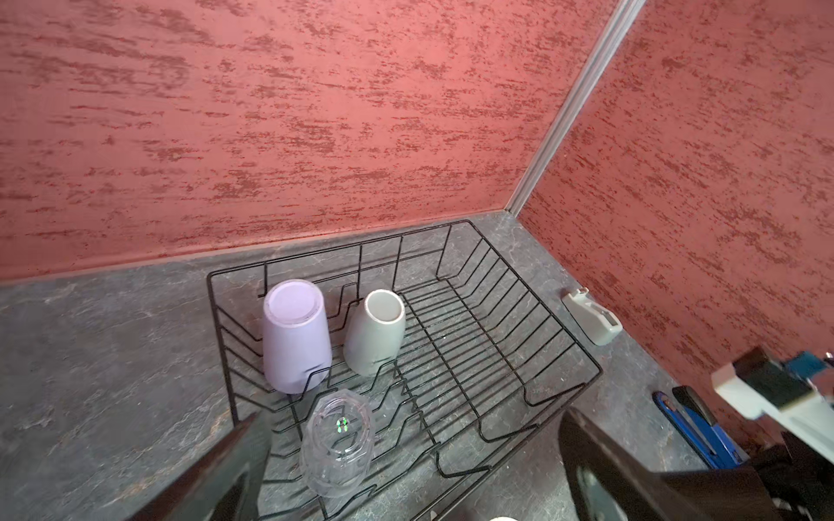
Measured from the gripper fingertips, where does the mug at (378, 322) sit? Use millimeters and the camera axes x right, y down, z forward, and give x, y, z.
[-44, 23, 261]

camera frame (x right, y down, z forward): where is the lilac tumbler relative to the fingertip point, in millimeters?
[-124, 28, 214]

